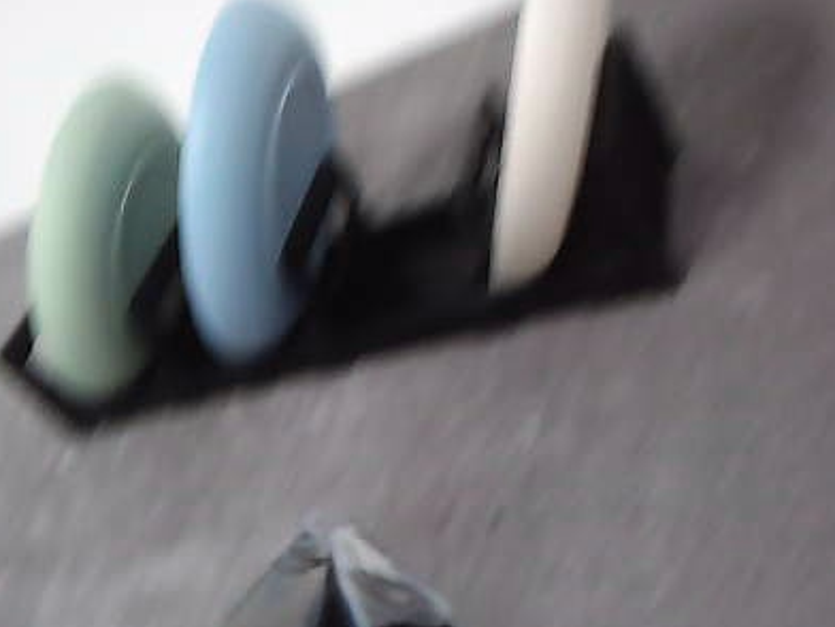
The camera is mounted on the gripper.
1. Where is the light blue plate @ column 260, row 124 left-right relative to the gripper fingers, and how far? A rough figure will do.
Looks like 3 centimeters left.
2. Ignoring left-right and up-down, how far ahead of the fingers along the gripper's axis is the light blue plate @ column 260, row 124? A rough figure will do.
34 centimeters or so.
